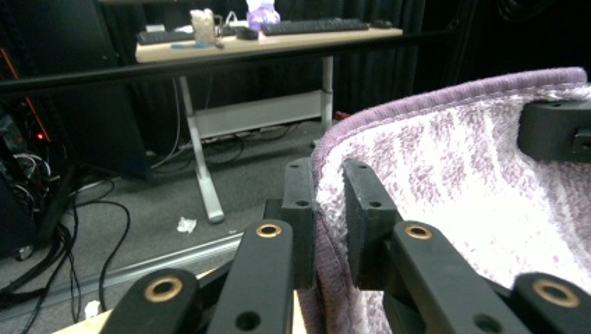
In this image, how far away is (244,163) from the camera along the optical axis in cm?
178.6

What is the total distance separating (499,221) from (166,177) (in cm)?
176.1

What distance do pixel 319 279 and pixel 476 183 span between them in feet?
0.241

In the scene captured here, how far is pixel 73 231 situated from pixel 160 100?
0.803m

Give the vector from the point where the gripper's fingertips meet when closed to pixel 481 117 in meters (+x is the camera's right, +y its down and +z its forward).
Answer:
(0.061, -0.025, 0.002)

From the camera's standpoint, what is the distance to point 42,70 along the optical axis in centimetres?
138.9

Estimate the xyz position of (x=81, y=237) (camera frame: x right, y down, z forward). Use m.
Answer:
(-0.929, 0.310, 1.307)

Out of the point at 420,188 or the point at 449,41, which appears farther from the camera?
the point at 449,41

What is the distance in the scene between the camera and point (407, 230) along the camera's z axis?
68 millimetres

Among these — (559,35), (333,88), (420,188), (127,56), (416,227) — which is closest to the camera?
(416,227)

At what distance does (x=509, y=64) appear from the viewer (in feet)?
3.813

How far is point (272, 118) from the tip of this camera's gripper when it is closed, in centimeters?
158.5

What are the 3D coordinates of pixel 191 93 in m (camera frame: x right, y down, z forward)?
(-0.572, -0.406, 1.679)

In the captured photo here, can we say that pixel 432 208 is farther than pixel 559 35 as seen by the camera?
No

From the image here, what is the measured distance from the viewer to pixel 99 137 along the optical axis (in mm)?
1451

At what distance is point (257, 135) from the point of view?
2.084 metres

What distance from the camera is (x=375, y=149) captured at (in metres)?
0.109

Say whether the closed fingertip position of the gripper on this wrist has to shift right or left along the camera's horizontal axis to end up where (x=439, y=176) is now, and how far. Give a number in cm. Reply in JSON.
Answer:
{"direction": "right", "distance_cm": 4.4}

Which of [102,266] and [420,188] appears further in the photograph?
[102,266]

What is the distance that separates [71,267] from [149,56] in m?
0.877

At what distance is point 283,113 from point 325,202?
5.313 feet

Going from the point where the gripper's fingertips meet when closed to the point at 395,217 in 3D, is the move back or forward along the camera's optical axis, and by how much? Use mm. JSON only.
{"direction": "back", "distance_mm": 39}

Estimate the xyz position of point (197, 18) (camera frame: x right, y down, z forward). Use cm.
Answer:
(-31.6, -48.3, 97.8)

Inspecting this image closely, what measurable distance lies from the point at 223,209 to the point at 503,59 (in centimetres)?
134.5

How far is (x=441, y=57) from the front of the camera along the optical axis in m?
1.252

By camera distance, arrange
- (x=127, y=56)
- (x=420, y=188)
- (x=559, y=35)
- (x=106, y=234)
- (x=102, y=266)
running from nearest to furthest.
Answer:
(x=420, y=188) → (x=559, y=35) → (x=102, y=266) → (x=106, y=234) → (x=127, y=56)

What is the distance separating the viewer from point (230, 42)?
108.2cm
